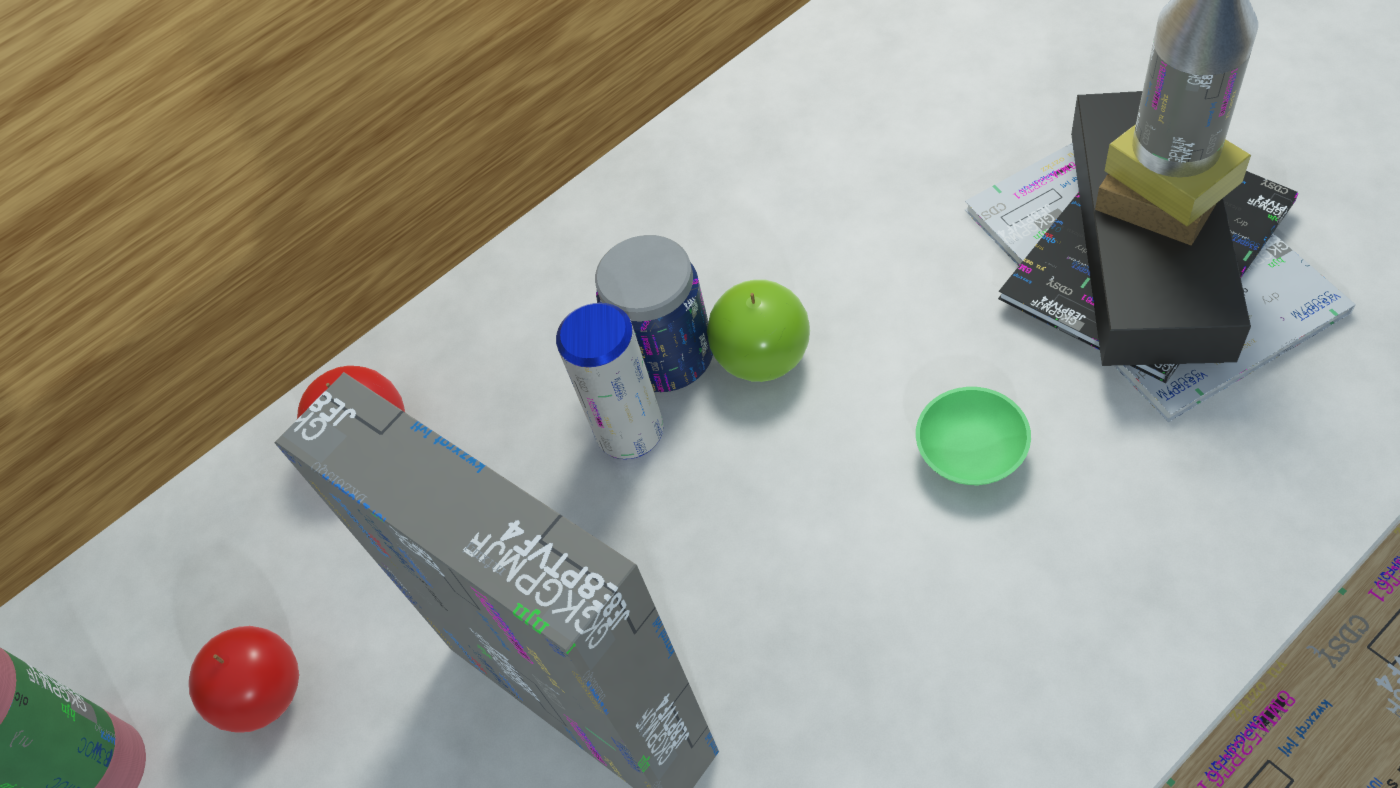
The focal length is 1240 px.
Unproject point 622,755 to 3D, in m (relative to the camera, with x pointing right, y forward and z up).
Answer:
(-0.044, 0.704, -0.206)

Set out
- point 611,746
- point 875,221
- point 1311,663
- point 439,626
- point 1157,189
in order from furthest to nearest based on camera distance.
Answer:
point 1311,663 → point 875,221 → point 1157,189 → point 439,626 → point 611,746

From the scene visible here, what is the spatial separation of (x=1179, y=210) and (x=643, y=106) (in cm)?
89.3

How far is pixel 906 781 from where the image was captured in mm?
779

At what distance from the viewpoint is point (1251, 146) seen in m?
1.01

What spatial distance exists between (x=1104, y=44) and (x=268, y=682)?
861mm

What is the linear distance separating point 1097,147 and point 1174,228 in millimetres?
102

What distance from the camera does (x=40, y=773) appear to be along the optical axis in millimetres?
767

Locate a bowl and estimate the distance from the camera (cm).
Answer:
(973, 435), 90.0 cm

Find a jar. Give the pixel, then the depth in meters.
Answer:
(659,307), 0.874 meters

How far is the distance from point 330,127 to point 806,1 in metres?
0.73

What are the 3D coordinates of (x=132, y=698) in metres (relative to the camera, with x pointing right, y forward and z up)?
(-0.407, 0.888, -0.218)

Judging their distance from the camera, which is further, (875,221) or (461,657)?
(875,221)

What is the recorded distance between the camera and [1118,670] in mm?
797

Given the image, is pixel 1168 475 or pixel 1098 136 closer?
pixel 1168 475

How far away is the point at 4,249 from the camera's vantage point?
1132 millimetres

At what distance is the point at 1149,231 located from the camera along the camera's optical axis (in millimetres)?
896

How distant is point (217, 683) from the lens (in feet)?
2.67

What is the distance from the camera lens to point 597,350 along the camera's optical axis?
0.83 metres
